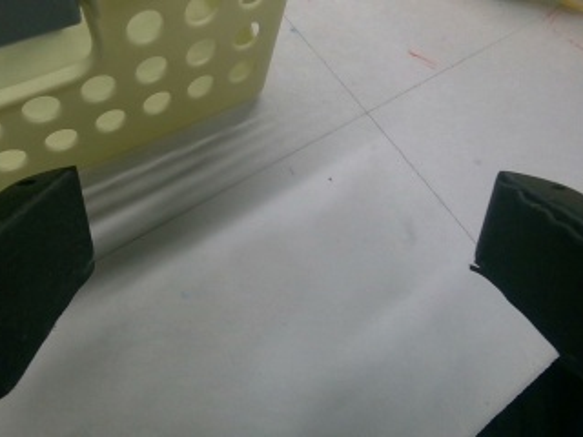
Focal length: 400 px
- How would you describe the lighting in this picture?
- Dim, with soft shadows
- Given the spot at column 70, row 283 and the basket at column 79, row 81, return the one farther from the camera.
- Probably the basket at column 79, row 81.
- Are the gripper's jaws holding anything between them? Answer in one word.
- no
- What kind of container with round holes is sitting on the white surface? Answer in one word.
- basket
